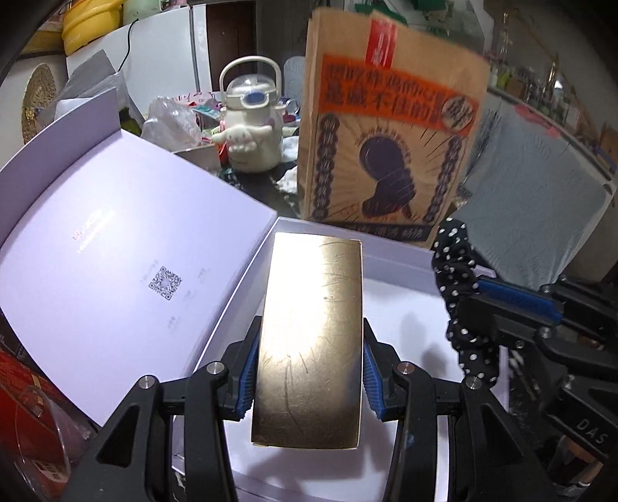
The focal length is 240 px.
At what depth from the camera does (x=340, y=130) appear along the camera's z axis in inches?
6.23

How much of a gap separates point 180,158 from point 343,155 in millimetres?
156

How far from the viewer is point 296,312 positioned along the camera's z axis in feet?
0.32

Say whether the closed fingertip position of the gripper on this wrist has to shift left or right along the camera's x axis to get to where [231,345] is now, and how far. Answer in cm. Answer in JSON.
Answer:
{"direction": "left", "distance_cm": 3.2}

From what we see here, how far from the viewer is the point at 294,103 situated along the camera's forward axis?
0.57 metres

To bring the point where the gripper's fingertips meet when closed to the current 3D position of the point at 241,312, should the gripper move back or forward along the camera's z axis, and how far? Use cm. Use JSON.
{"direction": "forward", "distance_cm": 4.8}

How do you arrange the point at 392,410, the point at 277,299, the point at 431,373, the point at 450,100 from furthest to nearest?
the point at 431,373 > the point at 450,100 > the point at 277,299 > the point at 392,410

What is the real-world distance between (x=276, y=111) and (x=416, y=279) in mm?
299

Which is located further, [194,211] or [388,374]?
[194,211]

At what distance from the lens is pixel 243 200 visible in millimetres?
204

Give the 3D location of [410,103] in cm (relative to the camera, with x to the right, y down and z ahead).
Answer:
(7.7, -11.9, 13.8)

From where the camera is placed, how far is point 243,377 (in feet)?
0.25

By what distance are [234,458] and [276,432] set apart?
107 millimetres

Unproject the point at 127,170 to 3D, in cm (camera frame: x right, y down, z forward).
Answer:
(-16.6, -8.3, 15.9)

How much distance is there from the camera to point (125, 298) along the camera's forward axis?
121 mm

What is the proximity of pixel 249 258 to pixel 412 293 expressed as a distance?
0.545ft

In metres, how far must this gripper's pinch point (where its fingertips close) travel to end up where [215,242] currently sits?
0.10

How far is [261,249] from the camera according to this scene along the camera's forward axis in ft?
0.64

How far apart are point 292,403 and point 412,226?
20.8cm

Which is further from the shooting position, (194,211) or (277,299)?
(194,211)

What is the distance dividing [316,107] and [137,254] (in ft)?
0.54

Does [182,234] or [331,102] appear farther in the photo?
[182,234]

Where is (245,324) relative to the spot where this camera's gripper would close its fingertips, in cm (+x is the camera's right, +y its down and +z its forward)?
(-5.2, 1.8, 6.0)

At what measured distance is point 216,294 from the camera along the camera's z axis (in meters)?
0.15

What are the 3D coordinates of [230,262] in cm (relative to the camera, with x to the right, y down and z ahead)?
(-5.8, 0.1, 17.1)

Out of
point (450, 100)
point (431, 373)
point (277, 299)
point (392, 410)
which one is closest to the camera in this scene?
point (392, 410)

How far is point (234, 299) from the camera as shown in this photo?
165 mm
